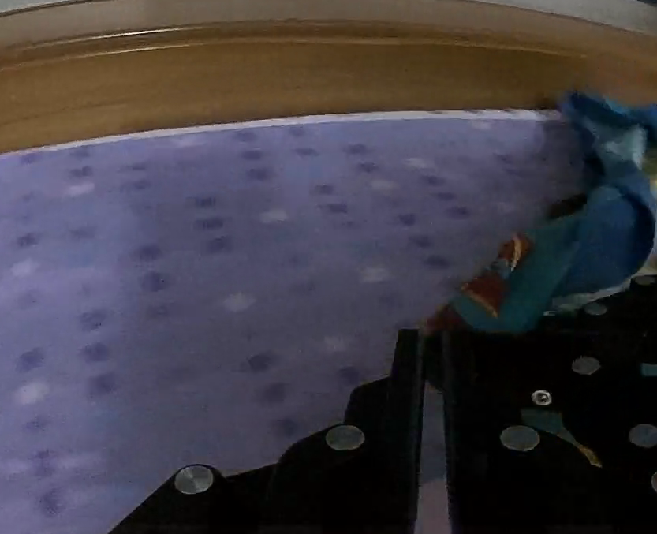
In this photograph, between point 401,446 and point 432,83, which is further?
point 432,83

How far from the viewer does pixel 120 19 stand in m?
0.326

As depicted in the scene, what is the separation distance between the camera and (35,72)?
0.876ft

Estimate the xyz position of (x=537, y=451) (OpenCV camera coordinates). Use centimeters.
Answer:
(3.5, 3.4, 7.4)

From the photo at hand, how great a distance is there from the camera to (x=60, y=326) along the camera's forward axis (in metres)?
0.242

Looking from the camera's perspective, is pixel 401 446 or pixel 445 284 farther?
pixel 445 284

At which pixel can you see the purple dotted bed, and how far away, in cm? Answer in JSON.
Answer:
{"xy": [81, 278], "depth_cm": 26.2}

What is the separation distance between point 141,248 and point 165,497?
229 millimetres

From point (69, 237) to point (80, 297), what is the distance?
4.8 cm

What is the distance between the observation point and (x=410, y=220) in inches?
12.81

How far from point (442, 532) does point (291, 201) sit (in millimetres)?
223

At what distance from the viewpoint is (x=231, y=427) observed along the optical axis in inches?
8.82

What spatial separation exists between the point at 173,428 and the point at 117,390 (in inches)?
1.42

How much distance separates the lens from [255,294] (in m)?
0.274

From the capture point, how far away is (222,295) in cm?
27.1

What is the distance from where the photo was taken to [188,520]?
2.76 inches

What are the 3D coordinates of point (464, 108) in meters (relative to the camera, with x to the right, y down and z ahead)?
(0.123, -0.146, 0.413)
